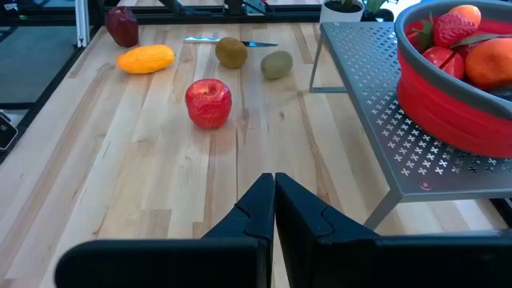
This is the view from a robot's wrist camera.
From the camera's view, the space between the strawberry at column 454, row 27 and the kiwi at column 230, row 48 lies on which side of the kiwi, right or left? Right
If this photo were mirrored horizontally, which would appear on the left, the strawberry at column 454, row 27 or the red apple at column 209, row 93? The strawberry
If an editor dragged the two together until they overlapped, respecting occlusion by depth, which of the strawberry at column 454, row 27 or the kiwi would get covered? The kiwi
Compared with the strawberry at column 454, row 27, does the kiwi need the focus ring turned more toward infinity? Yes
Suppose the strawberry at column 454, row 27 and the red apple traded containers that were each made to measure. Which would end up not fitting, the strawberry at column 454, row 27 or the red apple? The red apple
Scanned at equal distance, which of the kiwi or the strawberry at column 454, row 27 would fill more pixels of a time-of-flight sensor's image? The kiwi
